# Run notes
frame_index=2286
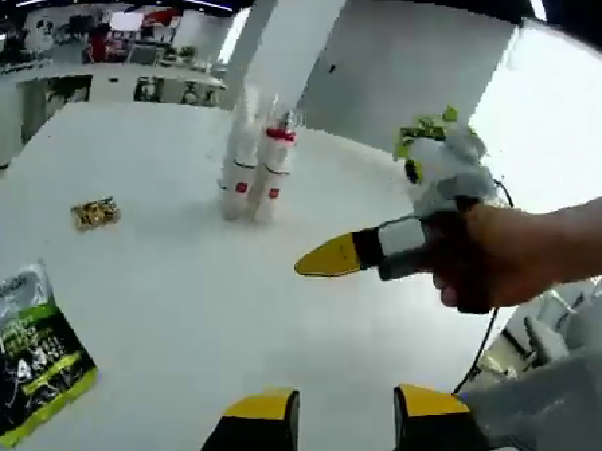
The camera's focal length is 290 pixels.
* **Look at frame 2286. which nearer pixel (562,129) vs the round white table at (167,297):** the round white table at (167,297)
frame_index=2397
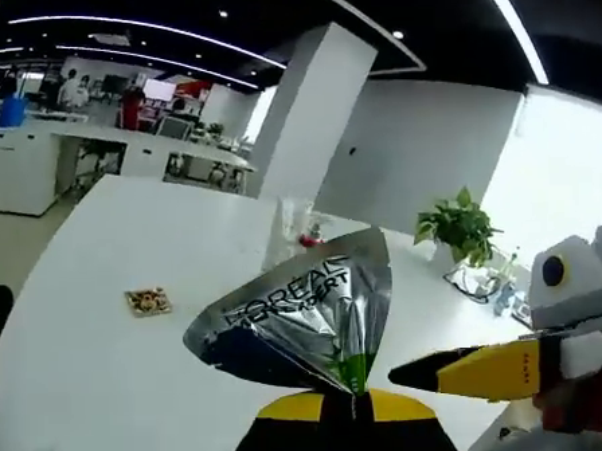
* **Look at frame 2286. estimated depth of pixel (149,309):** 22.0 centimeters
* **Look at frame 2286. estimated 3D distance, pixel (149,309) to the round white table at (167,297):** 2.3 centimeters
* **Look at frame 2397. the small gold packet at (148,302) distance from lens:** 35.8 centimeters
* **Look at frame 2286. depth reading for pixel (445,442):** 5.5 centimeters
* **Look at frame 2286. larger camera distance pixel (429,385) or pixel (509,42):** pixel (509,42)
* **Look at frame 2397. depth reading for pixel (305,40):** 274.2 centimeters
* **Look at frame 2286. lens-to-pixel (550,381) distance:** 14.7 centimeters
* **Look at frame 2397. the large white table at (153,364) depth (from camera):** 26.2 centimeters
